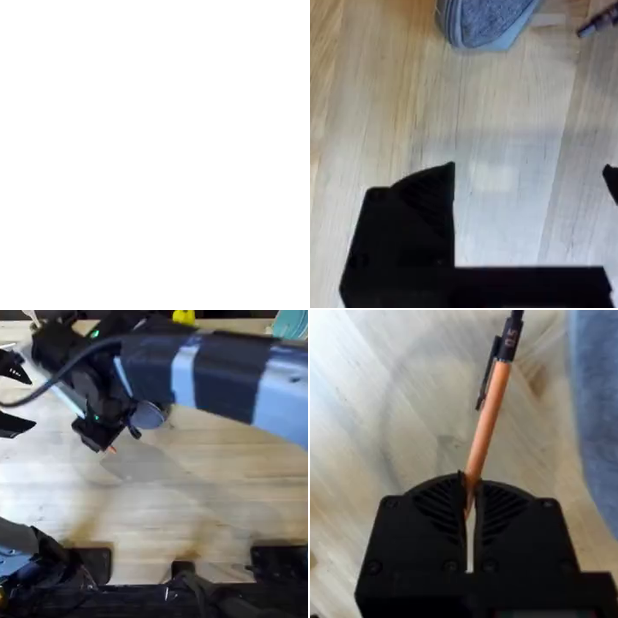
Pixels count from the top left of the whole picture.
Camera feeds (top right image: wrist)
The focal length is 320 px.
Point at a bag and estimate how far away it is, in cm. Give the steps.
Location: (484, 20)
Edges: (437, 22), (527, 22)
Span in pixels = 527 - 437 = 90 px
True span ≈ 7.5 cm
Distance = focal length * true span / span in pixels = 320 * 7.5 / 90 = 26.7 cm
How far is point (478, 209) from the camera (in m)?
0.294
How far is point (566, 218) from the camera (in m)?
0.278
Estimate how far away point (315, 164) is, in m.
0.331
